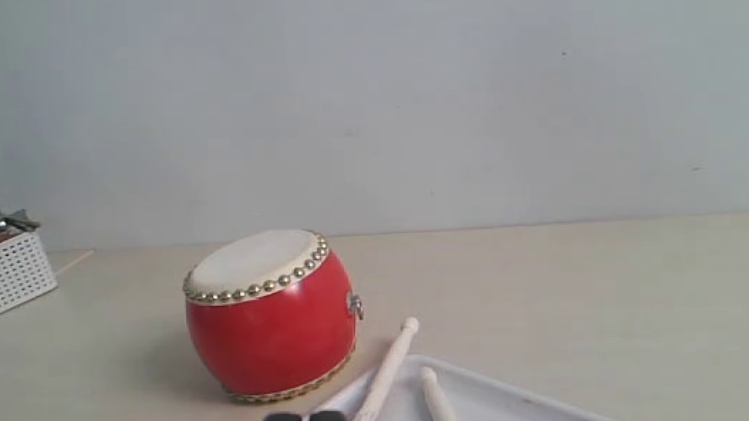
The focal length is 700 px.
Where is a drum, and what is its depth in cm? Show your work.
Location: (272, 303)
Endpoints: (199, 352), (347, 277)
Size in pixels = √((347 - 199)² + (352 - 277)²) = 166 px
Real size ≈ 13.2 cm
Depth = focal length · real size / size in pixels = 700 · 13.2 / 166 = 55.7 cm
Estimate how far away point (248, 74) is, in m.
0.819
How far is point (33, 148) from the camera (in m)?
1.110
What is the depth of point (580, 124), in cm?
65.0
